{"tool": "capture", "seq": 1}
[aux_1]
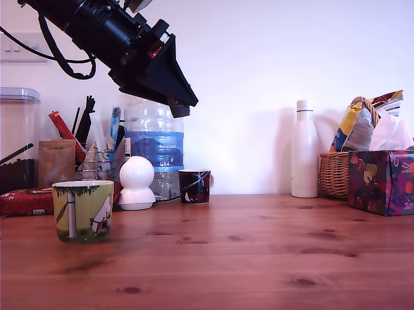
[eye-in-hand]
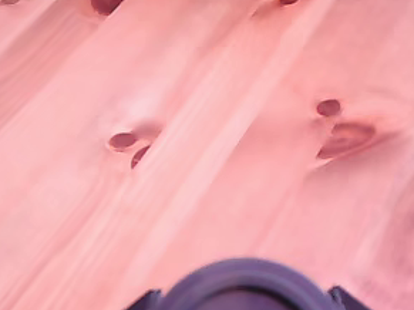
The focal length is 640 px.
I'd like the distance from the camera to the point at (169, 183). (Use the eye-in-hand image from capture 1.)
37.0 cm

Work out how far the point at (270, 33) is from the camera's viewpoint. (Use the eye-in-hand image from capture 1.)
43.5 cm

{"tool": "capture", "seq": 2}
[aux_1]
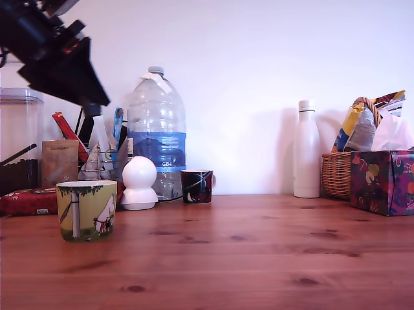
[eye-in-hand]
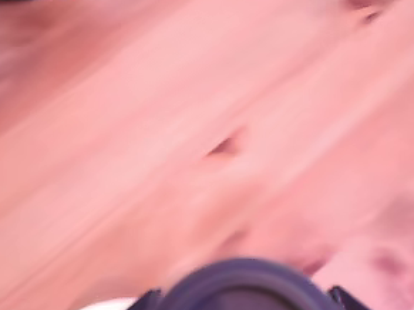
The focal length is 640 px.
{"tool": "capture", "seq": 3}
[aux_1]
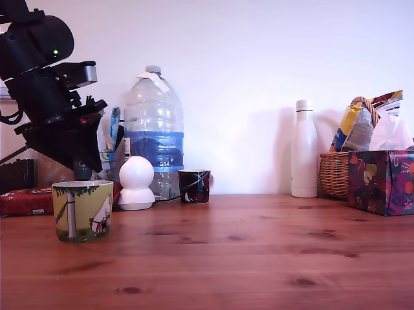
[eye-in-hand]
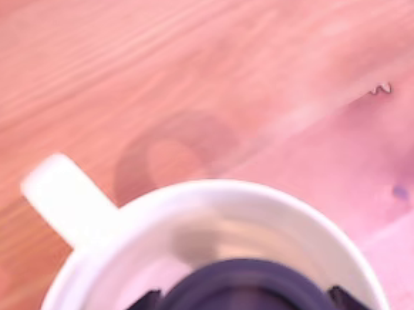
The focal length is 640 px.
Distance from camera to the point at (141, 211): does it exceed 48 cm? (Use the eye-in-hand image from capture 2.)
no

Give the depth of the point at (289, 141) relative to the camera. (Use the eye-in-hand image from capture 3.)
23.7 cm

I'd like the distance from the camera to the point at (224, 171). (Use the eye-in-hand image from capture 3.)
23.3 cm

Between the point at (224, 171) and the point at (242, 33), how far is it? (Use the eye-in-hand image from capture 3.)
5.5 cm

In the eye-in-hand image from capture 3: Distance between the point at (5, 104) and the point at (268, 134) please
9.6 cm

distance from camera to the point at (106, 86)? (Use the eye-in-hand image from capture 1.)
42.0 cm

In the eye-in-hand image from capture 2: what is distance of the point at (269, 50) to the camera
40.8 cm

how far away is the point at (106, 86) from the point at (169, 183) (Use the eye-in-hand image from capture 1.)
9.1 cm

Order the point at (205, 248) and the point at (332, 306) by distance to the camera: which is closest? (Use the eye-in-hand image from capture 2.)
the point at (332, 306)

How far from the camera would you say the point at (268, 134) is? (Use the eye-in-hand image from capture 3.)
23.7 cm

